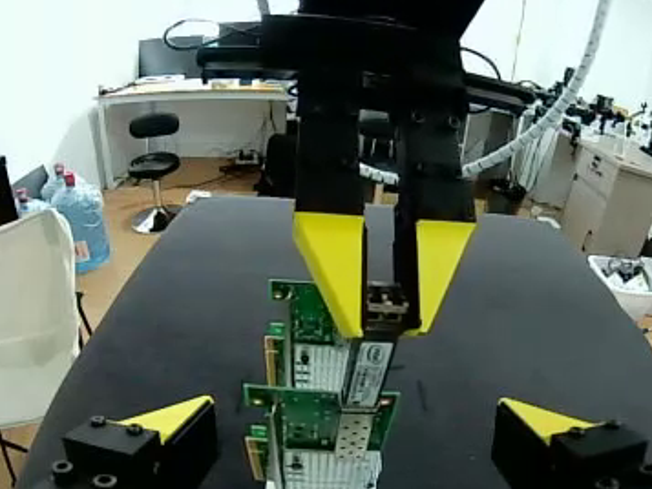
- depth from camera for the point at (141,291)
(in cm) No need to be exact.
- About 43cm.
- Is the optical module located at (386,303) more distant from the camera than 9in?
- No
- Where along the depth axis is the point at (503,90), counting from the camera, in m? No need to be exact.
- The camera is 0.15m from the point at (503,90).
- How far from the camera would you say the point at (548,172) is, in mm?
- It's roughly 2153mm from the lens.
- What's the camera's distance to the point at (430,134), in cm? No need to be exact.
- About 14cm.
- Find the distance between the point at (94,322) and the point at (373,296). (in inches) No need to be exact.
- ~67in
